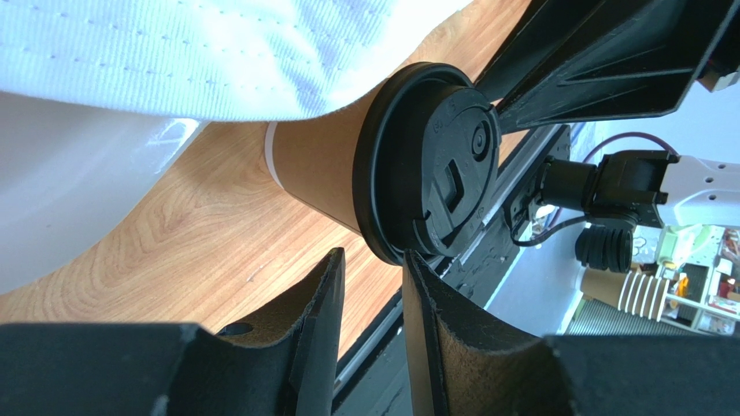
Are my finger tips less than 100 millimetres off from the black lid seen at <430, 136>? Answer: Yes.
